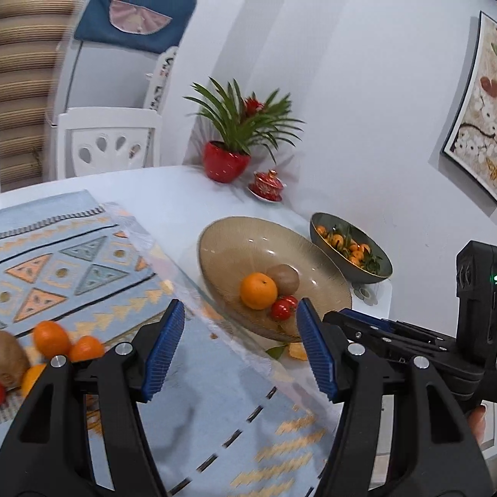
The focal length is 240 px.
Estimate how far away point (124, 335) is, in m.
0.239
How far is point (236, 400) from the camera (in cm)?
22.3
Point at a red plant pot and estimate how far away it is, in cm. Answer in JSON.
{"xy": [225, 166], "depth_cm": 70.0}
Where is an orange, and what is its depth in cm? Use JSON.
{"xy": [257, 290], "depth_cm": 33.9}
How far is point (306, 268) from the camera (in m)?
0.458
